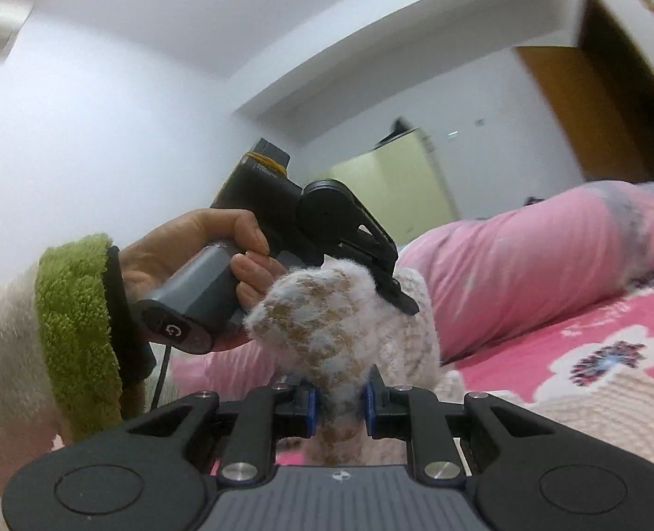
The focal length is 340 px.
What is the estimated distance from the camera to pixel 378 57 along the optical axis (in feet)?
8.789

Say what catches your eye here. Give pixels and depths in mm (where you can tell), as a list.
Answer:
- green fuzzy cuff [74,323]
- sweater [340,314]
- pale green cupboard [390,188]: 2394 mm

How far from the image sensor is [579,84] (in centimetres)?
182.0

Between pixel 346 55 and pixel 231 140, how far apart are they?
44.51 inches

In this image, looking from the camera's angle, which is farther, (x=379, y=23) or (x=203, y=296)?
(x=379, y=23)

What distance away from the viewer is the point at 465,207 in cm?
255.5

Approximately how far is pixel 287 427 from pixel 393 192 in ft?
7.931

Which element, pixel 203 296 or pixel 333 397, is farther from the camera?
pixel 203 296

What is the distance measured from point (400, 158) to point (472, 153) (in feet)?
2.213

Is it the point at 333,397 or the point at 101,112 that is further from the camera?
the point at 101,112

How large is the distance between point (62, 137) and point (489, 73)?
9.911 feet

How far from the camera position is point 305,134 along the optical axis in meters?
3.151

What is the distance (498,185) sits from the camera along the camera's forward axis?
2421mm

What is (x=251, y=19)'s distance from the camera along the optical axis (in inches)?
82.21

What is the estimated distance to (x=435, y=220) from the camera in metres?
2.286

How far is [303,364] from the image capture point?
106 mm

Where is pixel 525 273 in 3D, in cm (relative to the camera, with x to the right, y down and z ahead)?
(42.7, 1.3, 66.3)

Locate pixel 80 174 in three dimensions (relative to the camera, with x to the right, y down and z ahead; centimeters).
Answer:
(-120.5, -46.3, 133.2)
